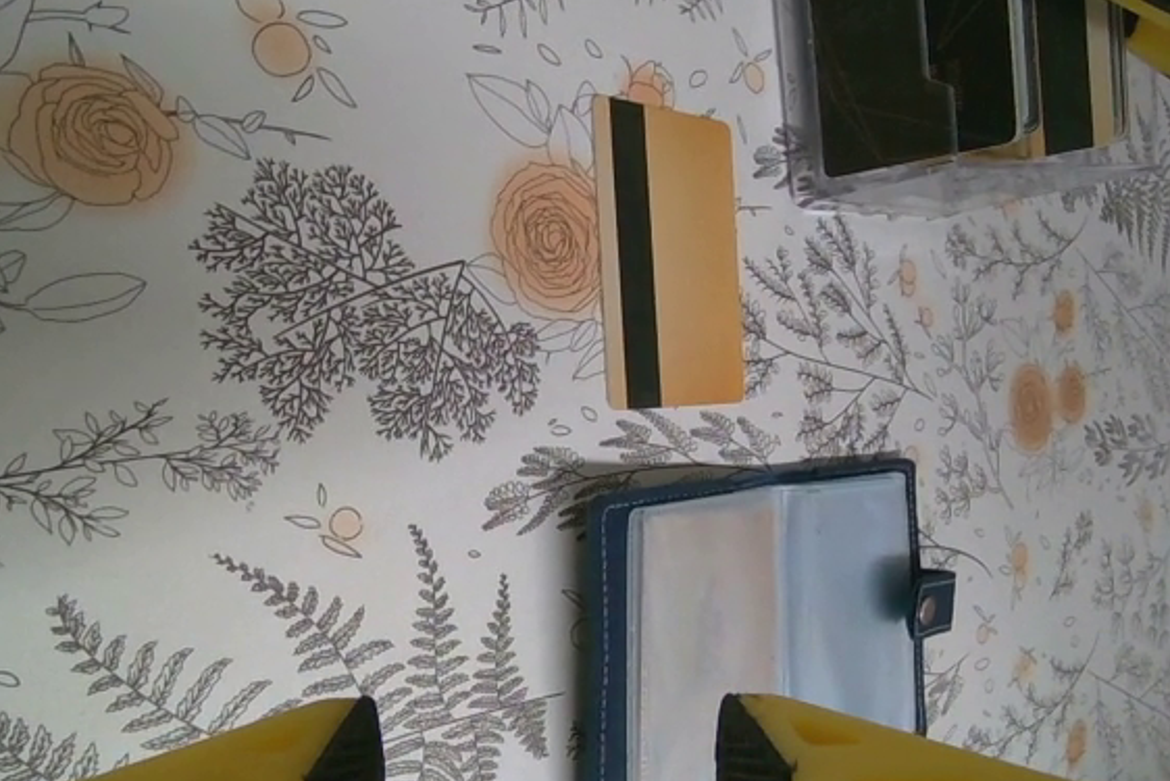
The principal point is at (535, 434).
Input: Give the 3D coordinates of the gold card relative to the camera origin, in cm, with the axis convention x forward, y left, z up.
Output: (23.2, -3.6, 7.8)
